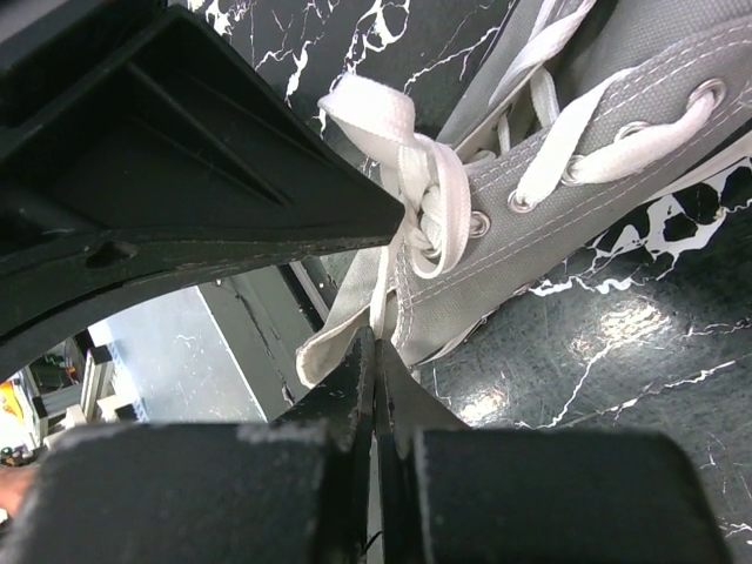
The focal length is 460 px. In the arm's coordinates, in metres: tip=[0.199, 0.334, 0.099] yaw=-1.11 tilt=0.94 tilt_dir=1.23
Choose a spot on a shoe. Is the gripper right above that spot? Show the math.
Shoe: pixel (523, 179)
Going straight down, the gripper lands at: (424, 327)
Gap right in the picture ~ 0.035 m
Gap up in the picture ~ 0.053 m
Picture right, in the arm's axes = (cos(yaw), sin(yaw)) = (cos(-1.11), sin(-1.11)) = (0.445, -0.896)
Picture up, in the arm's axes = (-sin(yaw), cos(yaw)) = (0.896, 0.445)
Move = gap right * picture right + gap up * picture up = 0.035 * (0.445, -0.896) + 0.053 * (0.896, 0.445) = (0.063, -0.008) m
Goal = tip + move = (0.199, 0.334) + (0.063, -0.008) = (0.262, 0.326) m
Length of the move = sqrt(0.063**2 + (-0.008)**2) = 0.064 m
Lined up (within 0.02 m)? 0.064 >= 0.02, so no
